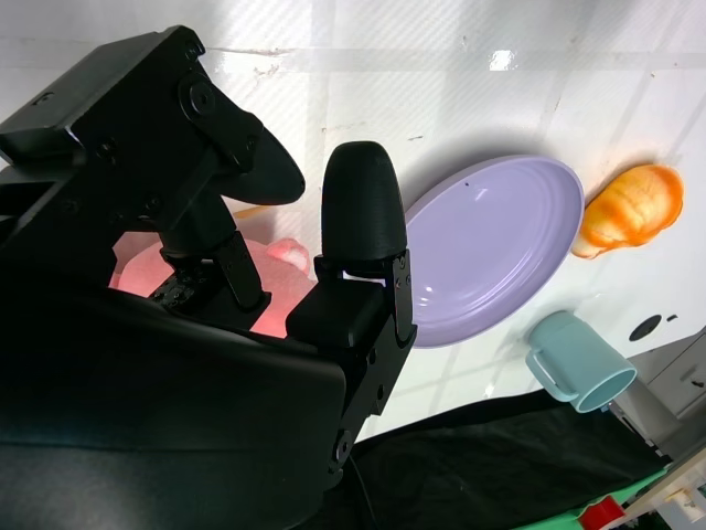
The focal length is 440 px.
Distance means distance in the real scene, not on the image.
| measured distance the point at (502, 496) to the point at (447, 267) | 71.5 cm |
| the point at (410, 24) range from camera | 23.9 cm |
| the point at (690, 499) camera distance | 218.4 cm |
| camera-to-point at (474, 113) distance | 29.2 cm |
| range offset the point at (502, 496) behind the point at (154, 510) | 82.1 cm |
| farther item, the point at (308, 459) vs the point at (447, 267) | the point at (447, 267) |
| distance from the point at (308, 459) to the point at (154, 510) | 2.8 cm |
